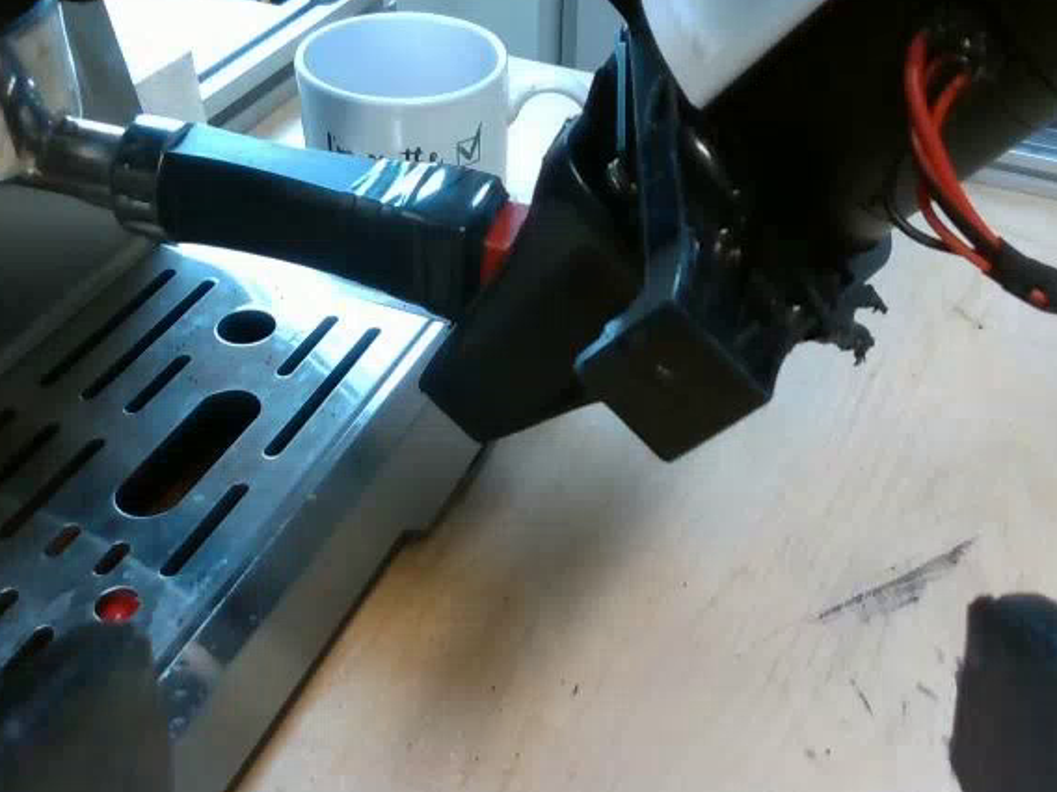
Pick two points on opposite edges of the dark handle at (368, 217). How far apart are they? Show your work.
Real size ≈ 7.3 cm
Edge pixels: (161, 159), (482, 249)
Apparent size = √((482 − 161)² + (249 − 159)²) = 333 px
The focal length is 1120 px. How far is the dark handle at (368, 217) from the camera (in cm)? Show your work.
Depth = focal length × real size / apparent size = 1120 × 7.3 / 333 = 24.6 cm
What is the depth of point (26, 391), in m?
0.342
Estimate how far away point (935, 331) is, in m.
0.470
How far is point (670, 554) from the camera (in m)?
0.375
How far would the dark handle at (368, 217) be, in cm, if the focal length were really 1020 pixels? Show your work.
Depth = focal length × real size / apparent size = 1020 × 7.3 / 333 = 22.4 cm
